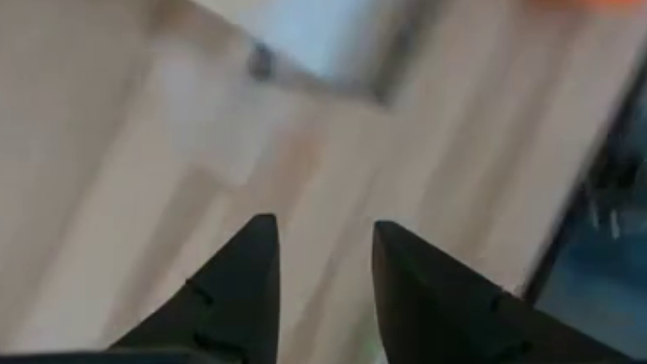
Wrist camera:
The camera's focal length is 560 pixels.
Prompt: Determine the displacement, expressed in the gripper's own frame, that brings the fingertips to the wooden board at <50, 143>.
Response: left 16.2 cm, down 6.6 cm, forward 24.2 cm

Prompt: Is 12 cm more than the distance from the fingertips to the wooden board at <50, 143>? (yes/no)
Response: no

